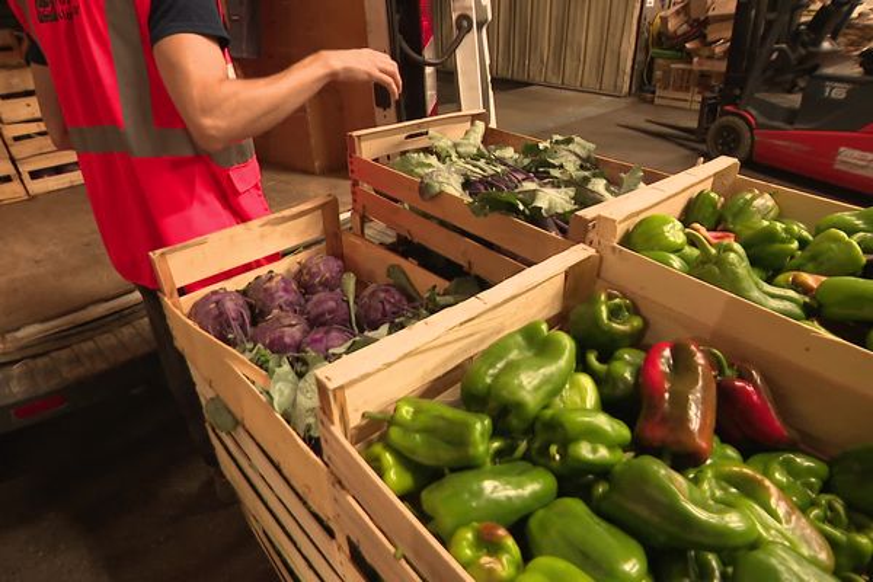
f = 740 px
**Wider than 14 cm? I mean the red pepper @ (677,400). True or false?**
False.

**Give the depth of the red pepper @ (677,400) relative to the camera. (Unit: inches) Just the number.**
27

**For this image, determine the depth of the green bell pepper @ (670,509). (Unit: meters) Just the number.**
0.61

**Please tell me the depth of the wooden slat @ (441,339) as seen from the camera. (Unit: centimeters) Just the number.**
72

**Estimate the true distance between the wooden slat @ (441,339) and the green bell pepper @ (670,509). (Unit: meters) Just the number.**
0.26

